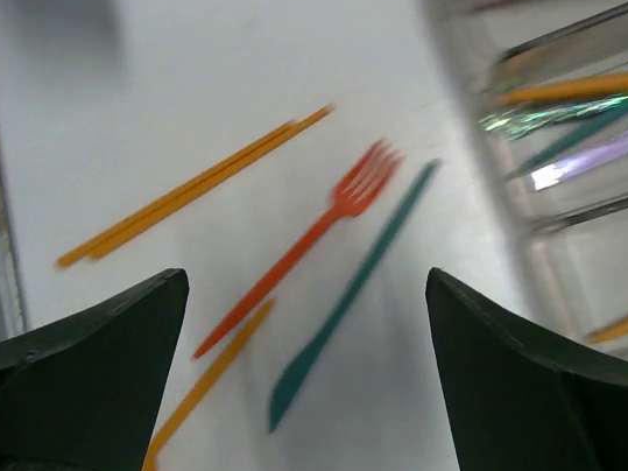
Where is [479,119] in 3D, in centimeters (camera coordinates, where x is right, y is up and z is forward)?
(9.4, 6.6, 25.6)

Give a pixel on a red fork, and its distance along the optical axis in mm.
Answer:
(303, 241), 277 mm

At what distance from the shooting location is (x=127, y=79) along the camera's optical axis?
309 millimetres

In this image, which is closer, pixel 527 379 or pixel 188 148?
pixel 527 379

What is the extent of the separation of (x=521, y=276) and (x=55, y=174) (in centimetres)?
31.2

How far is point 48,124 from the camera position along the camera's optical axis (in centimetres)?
32.4

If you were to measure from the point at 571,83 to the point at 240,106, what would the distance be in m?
0.19

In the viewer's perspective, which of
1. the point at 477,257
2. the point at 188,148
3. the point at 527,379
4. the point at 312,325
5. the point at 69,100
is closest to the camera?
the point at 527,379

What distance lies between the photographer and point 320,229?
0.898ft

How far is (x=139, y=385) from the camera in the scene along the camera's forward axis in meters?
0.12

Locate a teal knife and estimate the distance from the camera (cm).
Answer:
[348, 295], 27.0 cm

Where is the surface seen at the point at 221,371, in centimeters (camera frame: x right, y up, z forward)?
(-5.7, -8.5, 28.7)

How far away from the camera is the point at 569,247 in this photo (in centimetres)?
24.3

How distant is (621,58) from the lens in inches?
9.35

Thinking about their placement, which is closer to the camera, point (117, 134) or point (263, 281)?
point (263, 281)

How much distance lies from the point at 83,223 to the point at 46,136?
2.73 inches

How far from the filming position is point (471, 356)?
10.6 centimetres

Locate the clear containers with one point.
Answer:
[558, 119]

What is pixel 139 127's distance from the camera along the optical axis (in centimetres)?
30.6

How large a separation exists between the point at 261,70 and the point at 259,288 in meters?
0.14
